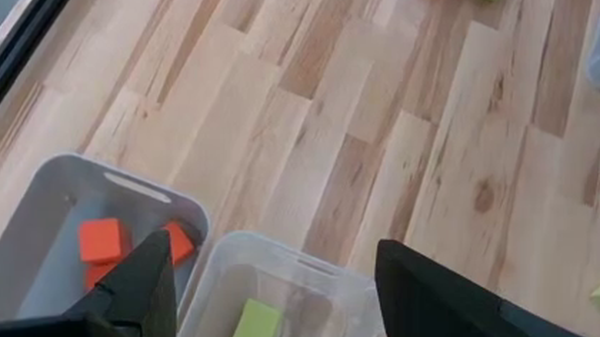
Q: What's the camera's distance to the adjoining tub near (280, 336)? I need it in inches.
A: That's 15.8 in.
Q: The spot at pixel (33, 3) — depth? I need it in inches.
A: The spot at pixel (33, 3) sits about 17.8 in away.
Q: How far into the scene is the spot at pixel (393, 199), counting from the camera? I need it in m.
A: 0.462 m, roughly.
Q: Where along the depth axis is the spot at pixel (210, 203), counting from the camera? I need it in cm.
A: Approximately 42.9 cm.
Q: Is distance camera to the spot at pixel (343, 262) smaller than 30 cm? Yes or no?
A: No
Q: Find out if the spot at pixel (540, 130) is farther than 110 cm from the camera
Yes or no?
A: No
